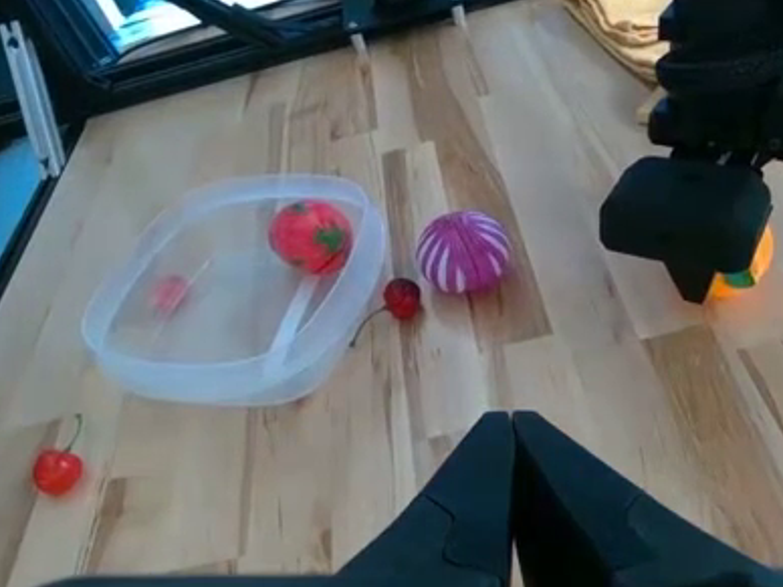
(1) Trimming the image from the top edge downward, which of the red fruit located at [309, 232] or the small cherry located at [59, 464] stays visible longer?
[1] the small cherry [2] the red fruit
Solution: 1
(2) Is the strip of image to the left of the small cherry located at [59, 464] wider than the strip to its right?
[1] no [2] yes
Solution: 1
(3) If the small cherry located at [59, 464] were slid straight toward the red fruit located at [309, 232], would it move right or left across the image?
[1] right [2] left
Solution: 1
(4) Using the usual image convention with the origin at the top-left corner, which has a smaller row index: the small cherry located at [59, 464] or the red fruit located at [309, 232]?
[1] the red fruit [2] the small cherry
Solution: 1
